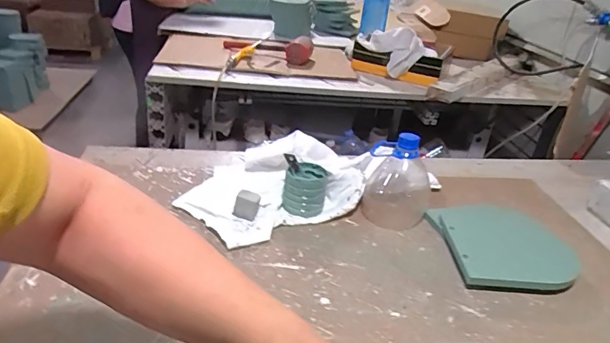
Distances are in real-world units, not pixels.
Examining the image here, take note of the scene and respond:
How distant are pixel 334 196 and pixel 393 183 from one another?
0.361ft

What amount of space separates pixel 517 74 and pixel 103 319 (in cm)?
163.7

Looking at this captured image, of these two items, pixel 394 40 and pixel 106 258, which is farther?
pixel 394 40

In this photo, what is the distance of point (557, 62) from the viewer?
165.3 cm

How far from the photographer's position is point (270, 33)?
80.56 inches

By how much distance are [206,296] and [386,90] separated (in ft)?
4.076

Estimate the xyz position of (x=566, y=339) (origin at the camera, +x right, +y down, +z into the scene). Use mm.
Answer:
(302, 195, 526)

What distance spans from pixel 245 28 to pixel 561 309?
1.909m

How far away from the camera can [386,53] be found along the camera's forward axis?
1560mm

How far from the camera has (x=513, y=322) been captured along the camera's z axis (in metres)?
0.548

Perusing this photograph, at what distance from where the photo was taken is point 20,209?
26.0cm

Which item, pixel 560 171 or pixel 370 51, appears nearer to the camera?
pixel 560 171

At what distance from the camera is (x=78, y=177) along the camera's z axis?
29.9cm

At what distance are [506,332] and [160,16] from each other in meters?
1.970

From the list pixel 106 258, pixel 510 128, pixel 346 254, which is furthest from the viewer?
pixel 510 128

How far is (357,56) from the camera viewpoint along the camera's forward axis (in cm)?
167.4

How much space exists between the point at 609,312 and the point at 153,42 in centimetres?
193.8

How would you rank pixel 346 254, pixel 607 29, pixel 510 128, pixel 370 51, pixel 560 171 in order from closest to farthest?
pixel 346 254, pixel 560 171, pixel 607 29, pixel 370 51, pixel 510 128

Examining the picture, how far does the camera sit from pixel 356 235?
26.79 inches

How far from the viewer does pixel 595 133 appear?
1355mm

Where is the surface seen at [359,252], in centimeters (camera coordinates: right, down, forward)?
(7.6, 11.4, 64.0)

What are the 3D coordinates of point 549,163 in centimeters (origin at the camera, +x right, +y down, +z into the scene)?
(53.7, -1.7, 99.7)

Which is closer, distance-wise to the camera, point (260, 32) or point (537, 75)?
point (537, 75)
